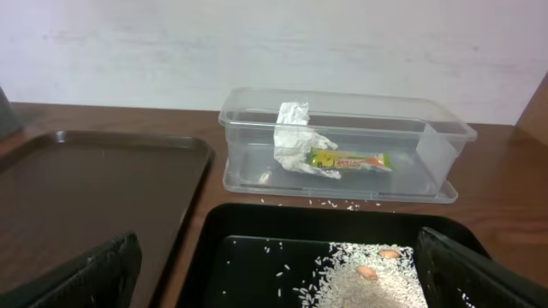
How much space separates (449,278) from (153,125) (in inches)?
21.94

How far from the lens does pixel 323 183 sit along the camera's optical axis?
0.387 m

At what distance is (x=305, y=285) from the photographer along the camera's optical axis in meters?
0.264

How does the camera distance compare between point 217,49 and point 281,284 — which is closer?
point 281,284

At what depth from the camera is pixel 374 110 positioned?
1.484 ft

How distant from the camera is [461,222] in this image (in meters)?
0.351

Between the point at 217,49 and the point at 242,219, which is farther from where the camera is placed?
the point at 217,49

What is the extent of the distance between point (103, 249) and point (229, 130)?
10.74 inches

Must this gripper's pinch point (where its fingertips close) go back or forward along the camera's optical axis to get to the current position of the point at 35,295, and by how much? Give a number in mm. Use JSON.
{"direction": "back", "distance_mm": 37}

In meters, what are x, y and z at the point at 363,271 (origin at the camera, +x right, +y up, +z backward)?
(0.092, -0.119, -0.278)

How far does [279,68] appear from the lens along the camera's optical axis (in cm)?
57.2

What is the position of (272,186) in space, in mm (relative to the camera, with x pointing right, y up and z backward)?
(2, -48, -390)

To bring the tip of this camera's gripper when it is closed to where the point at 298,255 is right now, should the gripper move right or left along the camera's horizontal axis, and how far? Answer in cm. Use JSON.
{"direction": "right", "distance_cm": 2.9}

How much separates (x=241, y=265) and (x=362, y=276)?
0.395ft

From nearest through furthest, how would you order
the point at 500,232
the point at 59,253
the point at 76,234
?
the point at 59,253 < the point at 76,234 < the point at 500,232

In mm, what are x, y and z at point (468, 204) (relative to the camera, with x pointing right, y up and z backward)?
(273, -71, -382)

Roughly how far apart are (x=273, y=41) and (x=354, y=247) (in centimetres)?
41.2

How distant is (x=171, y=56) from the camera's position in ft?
1.852

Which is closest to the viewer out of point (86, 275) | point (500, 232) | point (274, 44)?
point (86, 275)

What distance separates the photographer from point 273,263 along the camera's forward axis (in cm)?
28.3

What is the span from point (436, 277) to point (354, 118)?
1.332 ft

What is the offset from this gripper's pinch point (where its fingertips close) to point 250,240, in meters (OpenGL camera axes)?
(-0.023, -0.062, -0.212)

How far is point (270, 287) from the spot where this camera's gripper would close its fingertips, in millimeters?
190

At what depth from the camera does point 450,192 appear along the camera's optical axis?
1.264 feet

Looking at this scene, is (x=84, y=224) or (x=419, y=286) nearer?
(x=419, y=286)

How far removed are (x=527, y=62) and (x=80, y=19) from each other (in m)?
0.885

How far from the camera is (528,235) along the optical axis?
335 millimetres
